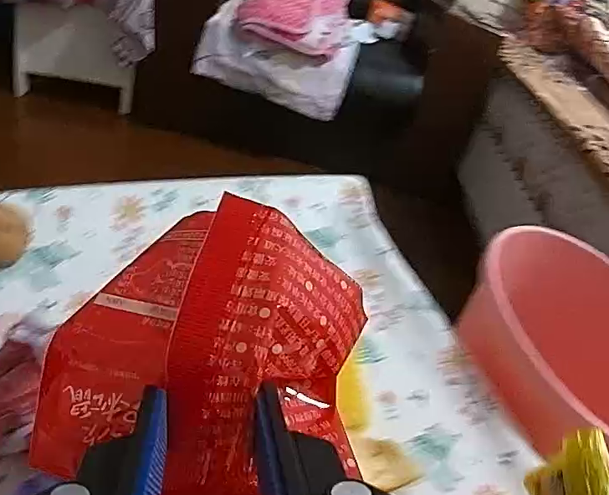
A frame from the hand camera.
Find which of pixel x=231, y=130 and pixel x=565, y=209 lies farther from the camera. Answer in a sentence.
Pixel x=231, y=130, it's more distant.
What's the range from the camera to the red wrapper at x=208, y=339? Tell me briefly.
About 5.2 inches from the camera.
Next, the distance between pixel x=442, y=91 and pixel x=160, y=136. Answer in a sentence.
I'd say 30.7 inches.
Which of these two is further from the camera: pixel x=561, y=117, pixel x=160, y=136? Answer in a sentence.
The farther one is pixel x=160, y=136.
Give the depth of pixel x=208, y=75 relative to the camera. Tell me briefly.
48.6 inches.
